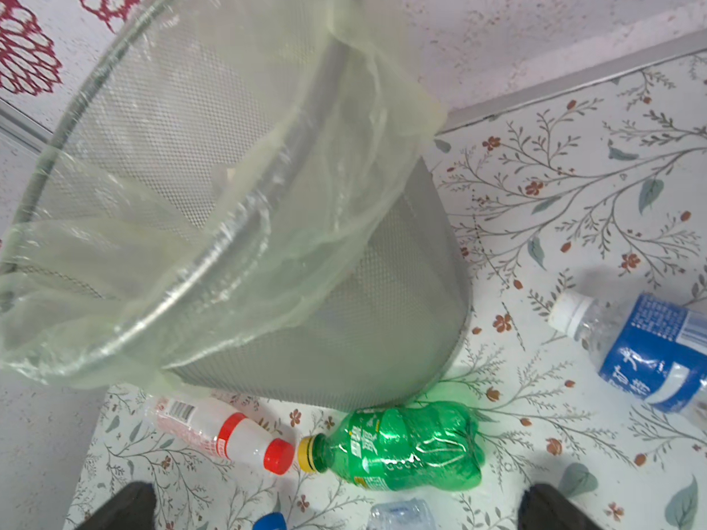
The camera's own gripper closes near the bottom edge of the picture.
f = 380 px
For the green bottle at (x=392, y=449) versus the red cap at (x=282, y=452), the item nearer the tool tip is the green bottle.
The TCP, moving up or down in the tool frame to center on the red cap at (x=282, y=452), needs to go 22.9 cm down.
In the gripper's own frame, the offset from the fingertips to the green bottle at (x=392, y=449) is 3.9 cm to the right, 15.2 cm down and 15.6 cm forward.
